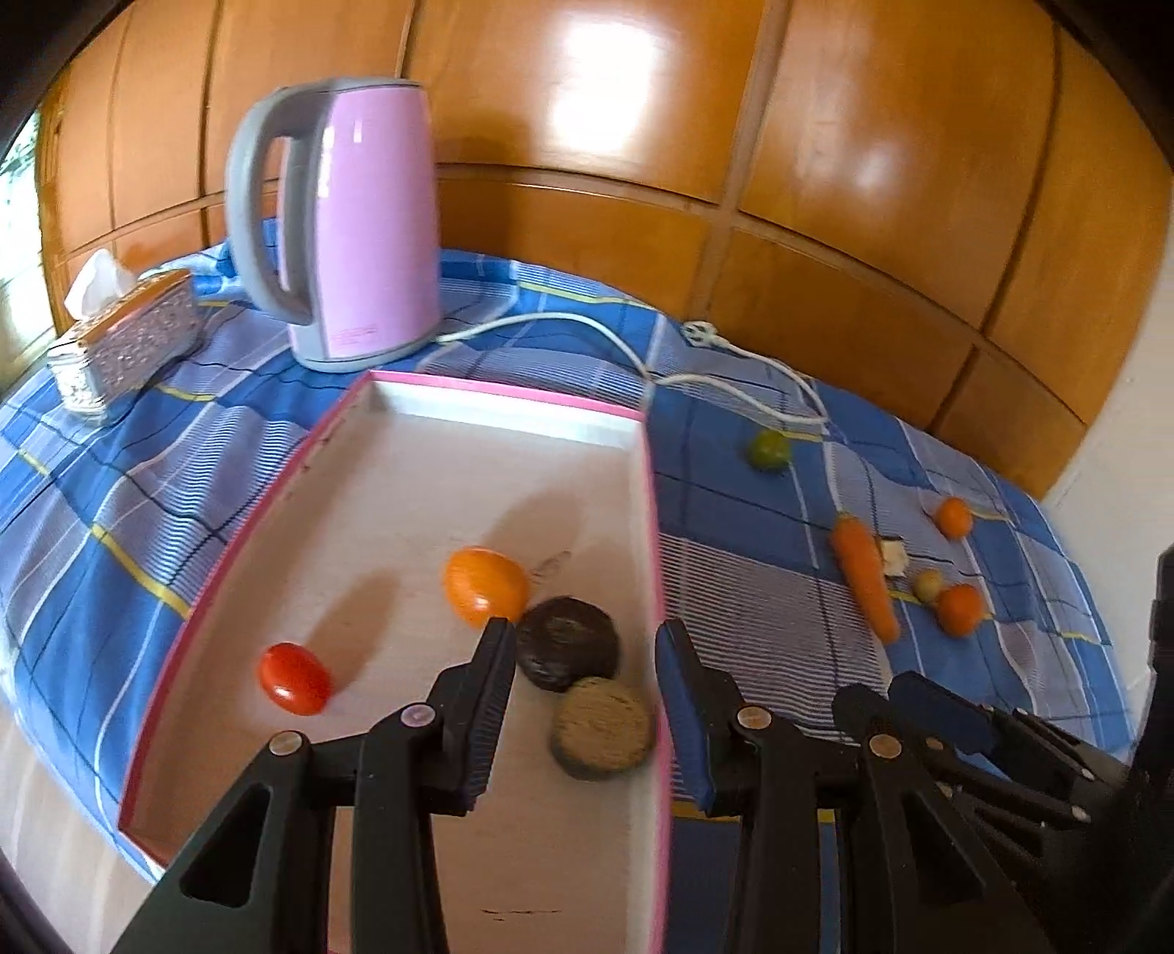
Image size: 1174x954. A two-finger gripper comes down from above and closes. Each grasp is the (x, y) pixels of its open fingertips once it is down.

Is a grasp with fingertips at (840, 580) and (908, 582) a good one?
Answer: Yes

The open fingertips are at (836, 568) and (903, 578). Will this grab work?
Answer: Yes

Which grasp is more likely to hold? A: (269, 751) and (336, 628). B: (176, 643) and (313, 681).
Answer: A

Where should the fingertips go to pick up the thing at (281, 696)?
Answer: [[259, 724], [343, 652]]

